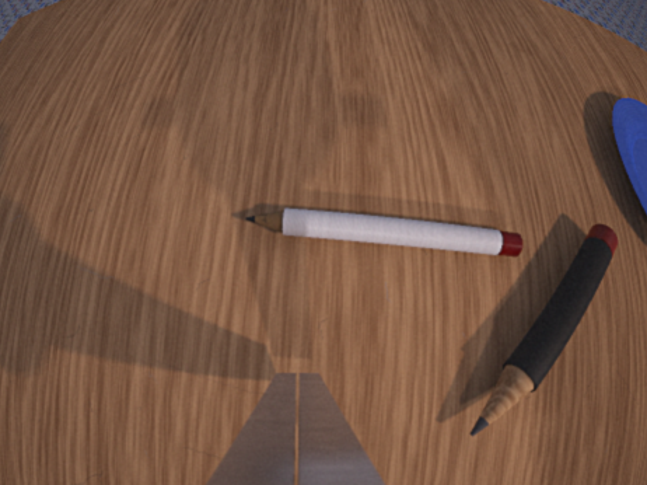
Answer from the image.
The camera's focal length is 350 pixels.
end effector line-up move for the marker @ (552, 325):
10.6 centimeters to the right, 1.8 centimeters up
approach-axis distance from the jaw tips to the marker @ (391, 231):
2.2 centimeters
fingertip proximity pixel (415, 208) or pixel (163, 327):
pixel (163, 327)
hand-cam up/down offset from the gripper's centerline to the marker @ (391, 231):
5.5 centimeters up
the marker @ (391, 231) left/right of gripper:
right
